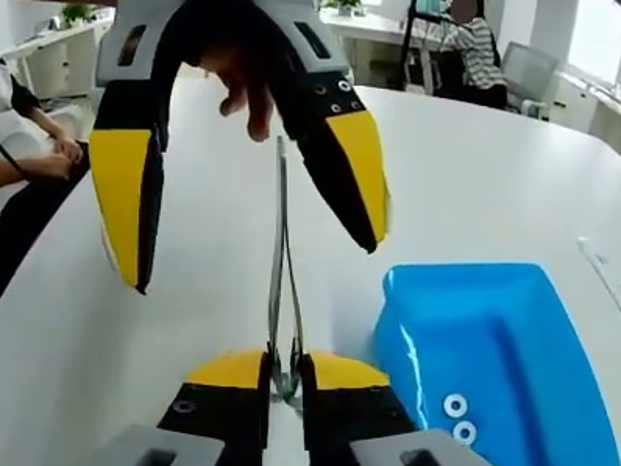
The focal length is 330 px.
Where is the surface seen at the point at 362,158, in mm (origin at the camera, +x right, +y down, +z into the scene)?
(18, -26, 111)

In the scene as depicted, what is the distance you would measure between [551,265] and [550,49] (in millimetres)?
4286

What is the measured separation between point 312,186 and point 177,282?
0.166 metres

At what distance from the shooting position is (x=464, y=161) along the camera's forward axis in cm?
41.0

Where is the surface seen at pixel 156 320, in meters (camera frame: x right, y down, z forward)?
(-0.099, 0.059, 0.194)

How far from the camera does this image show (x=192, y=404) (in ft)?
0.239

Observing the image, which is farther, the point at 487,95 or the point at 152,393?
the point at 487,95

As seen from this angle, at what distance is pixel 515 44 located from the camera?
1.708 m

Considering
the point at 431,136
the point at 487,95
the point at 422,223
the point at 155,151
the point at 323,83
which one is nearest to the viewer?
the point at 155,151

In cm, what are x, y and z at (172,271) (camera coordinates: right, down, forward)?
(-10.0, 3.0, 22.6)

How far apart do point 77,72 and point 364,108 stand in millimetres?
3499

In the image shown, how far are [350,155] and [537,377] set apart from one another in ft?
0.640

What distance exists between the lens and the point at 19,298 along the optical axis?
176mm

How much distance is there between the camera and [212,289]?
0.220m

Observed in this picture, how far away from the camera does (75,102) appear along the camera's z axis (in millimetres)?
2423

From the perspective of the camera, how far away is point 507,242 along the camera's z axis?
0.951 feet

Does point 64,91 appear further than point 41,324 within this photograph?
Yes

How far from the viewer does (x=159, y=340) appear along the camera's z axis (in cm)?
18.4

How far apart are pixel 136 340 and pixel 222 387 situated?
13.0 cm

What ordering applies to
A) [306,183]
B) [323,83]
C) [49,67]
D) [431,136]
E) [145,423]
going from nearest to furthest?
[323,83] → [145,423] → [306,183] → [431,136] → [49,67]

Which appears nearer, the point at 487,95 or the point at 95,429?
the point at 95,429

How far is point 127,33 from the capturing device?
0.314ft

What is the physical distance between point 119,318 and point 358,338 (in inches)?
6.20
